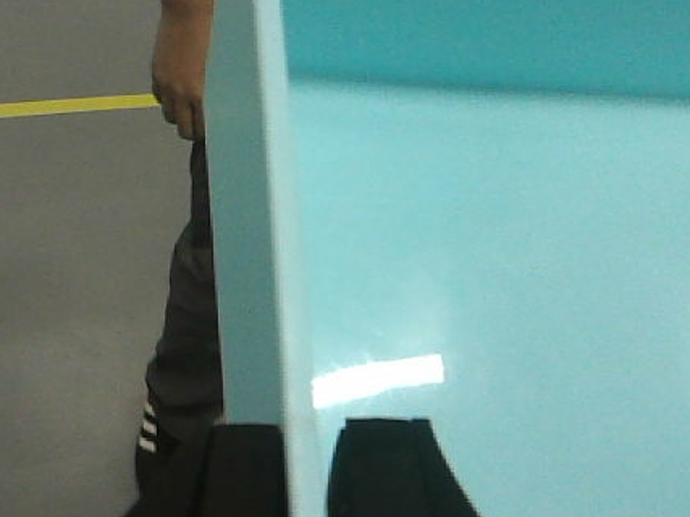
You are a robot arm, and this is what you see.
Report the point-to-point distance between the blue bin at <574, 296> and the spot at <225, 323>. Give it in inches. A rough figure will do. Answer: 4 inches
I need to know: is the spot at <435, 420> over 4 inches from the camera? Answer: yes
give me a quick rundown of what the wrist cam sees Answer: A smooth light blue container fills the right side, with a bright reflection on its inner surface and two dark gripper fingers at the bottom on either side of its wall. To the left, a person in dark pants is partly hidden behind the wall, with one hand hanging down. The floor is grey with a yellow line across it.
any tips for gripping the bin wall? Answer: close gently, keep jaws straddling the wall
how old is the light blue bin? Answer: can't tell from the photo
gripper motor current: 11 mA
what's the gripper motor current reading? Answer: The gripper motor current reads 11 mA.
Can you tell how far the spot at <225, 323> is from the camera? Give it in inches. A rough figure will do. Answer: 8 inches
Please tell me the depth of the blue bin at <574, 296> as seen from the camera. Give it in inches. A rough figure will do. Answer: 9 inches
